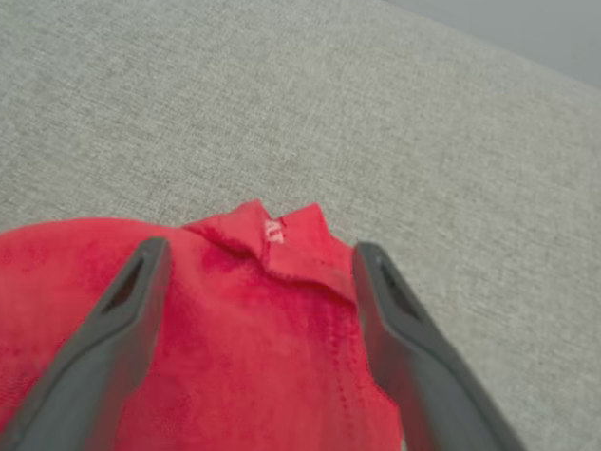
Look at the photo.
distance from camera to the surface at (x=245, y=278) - 0.121 meters.
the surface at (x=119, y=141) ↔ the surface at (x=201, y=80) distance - 0.041 meters.
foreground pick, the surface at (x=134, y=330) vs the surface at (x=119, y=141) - The surface at (x=134, y=330).
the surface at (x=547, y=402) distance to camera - 0.139 meters.
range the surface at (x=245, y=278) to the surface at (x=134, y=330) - 0.044 meters.
